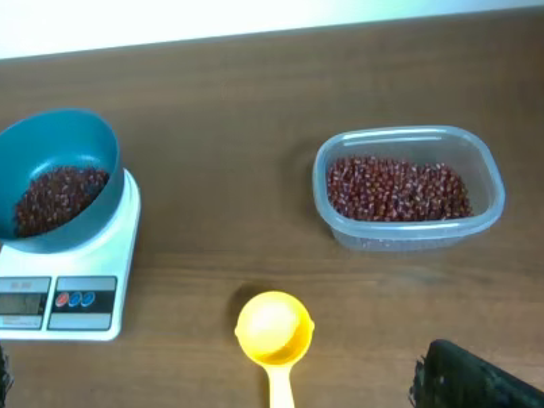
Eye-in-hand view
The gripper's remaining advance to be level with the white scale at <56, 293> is 298 millimeters.
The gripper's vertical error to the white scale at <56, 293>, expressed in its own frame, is 206 millimeters down.
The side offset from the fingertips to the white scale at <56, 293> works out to 168 millimeters left.
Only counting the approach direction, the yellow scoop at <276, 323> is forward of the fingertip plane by 238 millimeters.
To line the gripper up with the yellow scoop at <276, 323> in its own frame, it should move 52 millimeters right and 192 millimeters down.
